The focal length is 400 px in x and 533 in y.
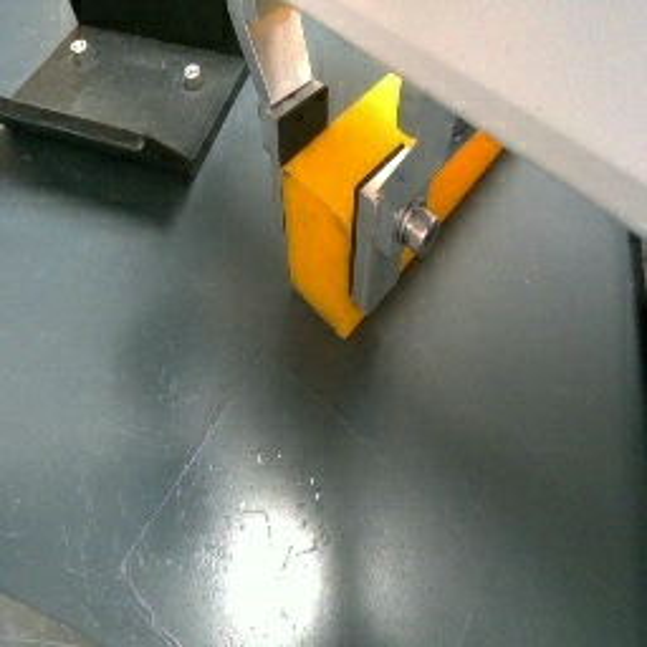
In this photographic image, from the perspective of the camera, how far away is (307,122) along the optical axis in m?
0.144

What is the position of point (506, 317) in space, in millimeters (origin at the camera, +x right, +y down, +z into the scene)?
(79, -2, 163)

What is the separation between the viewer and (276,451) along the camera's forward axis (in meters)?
0.143

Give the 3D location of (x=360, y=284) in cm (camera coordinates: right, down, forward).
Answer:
(1.6, -1.0, 14.1)

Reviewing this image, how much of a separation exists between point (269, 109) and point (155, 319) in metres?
0.081

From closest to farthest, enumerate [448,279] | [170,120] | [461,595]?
[461,595]
[448,279]
[170,120]

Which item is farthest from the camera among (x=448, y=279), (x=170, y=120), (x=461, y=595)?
(x=170, y=120)

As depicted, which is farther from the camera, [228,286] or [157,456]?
[228,286]

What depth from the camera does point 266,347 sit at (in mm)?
160

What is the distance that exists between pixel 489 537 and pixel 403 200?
0.284 feet

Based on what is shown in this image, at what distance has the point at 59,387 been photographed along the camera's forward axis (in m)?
0.155

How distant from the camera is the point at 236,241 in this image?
7.23 inches

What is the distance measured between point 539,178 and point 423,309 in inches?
3.51

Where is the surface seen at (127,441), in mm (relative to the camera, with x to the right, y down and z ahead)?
(-70, 33, 145)

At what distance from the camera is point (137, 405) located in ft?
0.495

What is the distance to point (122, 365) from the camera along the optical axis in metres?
0.158

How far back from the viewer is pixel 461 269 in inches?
6.86

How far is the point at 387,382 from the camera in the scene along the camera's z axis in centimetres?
15.3

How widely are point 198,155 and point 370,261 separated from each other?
0.116 meters

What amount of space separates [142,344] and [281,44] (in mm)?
102

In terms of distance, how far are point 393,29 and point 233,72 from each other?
0.182 meters

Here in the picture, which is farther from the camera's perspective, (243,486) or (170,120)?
(170,120)

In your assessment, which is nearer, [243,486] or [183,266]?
[243,486]
